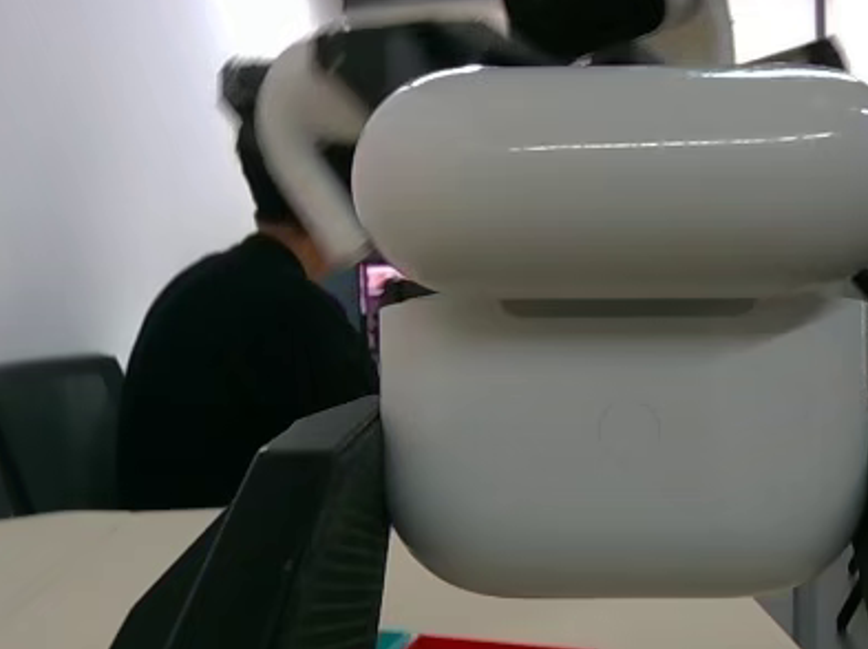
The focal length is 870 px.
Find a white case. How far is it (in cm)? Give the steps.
Location: (626, 336)
Endpoints: (633, 69), (633, 597)
Apparent size = 597 − 69 = 528 px
True size ≈ 5.1 cm
Depth = focal length × true size / apparent size = 870 × 5.1 / 528 = 8.4 cm
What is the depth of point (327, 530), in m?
0.072
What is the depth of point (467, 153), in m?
0.075
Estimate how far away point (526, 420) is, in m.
0.086
